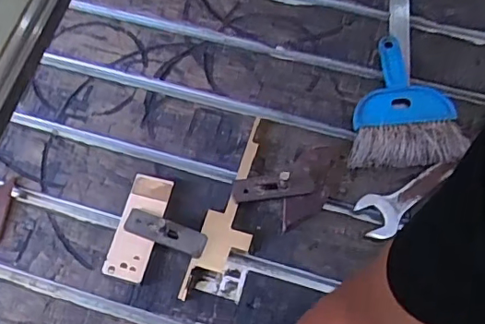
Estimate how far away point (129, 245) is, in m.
0.63
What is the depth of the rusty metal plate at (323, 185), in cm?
64.2
